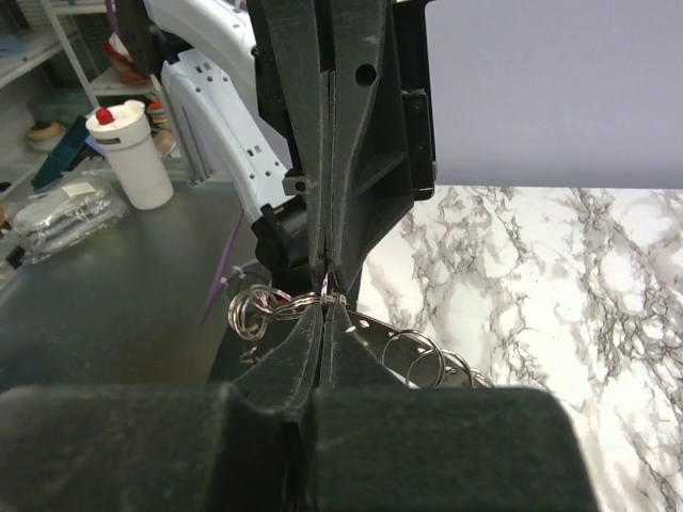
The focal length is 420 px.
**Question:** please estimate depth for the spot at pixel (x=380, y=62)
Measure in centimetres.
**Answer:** The depth is 15.6 centimetres.

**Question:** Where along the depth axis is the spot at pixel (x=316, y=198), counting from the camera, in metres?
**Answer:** It's about 0.149 metres away.

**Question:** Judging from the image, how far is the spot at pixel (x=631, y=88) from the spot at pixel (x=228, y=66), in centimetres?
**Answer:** Approximately 59.4 centimetres.

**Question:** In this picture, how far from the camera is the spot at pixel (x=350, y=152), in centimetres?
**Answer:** Approximately 15.2 centimetres.

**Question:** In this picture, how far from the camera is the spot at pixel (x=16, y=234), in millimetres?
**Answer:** Roughly 652 millimetres from the viewpoint.

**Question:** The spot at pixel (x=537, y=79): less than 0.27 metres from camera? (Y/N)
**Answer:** N

